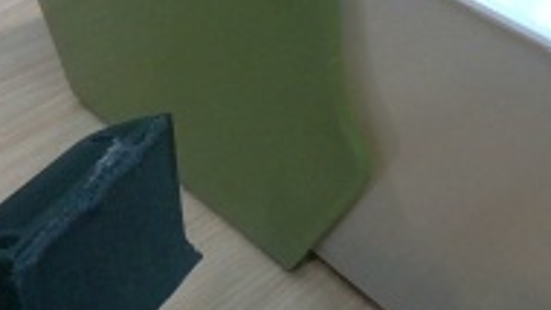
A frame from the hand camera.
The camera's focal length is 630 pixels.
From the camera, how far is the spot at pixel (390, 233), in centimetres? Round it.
about 15 cm
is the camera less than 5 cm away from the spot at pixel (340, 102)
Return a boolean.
false
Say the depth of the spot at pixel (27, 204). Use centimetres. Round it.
about 8 cm
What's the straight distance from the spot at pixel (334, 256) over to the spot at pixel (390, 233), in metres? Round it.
about 0.03 m
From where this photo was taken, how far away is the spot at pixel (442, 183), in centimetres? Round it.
about 11 cm
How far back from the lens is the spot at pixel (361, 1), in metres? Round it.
about 0.11 m
